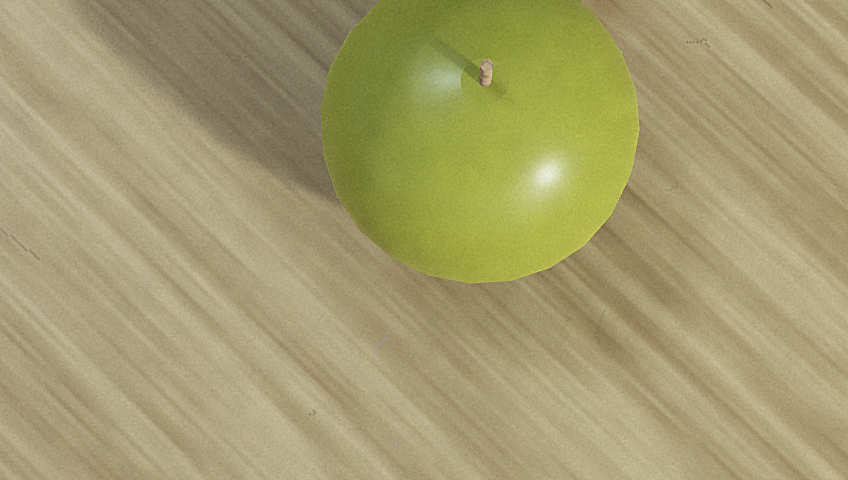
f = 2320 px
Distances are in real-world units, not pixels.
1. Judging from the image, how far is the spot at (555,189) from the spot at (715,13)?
8.8 cm
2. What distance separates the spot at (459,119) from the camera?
46.7 cm
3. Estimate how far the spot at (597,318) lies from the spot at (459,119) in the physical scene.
7.5 cm
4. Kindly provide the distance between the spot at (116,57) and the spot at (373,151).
8.8 cm
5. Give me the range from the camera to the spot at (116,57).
53.3 cm
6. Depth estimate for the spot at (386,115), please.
47.1 cm
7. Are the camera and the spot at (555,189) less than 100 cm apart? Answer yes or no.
yes
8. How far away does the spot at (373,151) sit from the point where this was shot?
47.4 cm
